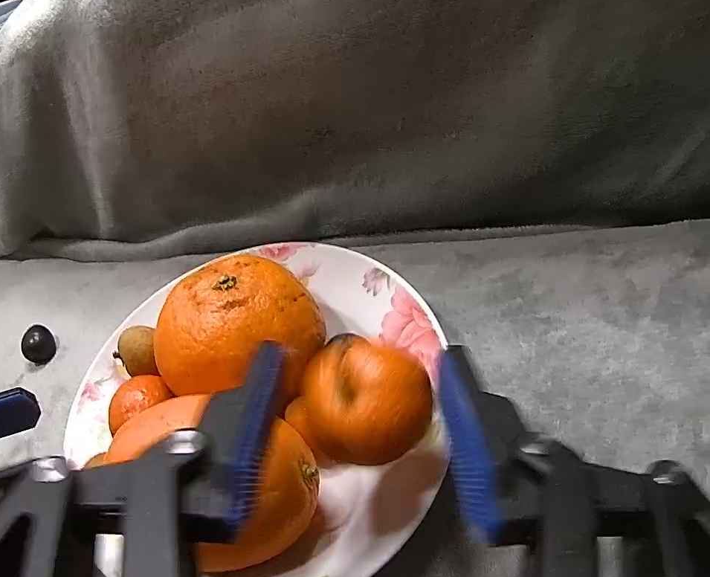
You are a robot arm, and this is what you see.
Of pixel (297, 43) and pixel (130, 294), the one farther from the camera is pixel (130, 294).
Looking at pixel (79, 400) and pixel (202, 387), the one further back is pixel (79, 400).
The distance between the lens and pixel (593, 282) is 0.197m.
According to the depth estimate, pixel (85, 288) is 0.311m from the camera.
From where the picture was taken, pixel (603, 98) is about 0.174m away.
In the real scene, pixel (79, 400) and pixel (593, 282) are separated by 0.257m, point to point.
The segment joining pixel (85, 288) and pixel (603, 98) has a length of 0.361m.
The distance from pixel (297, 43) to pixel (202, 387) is 0.156m.
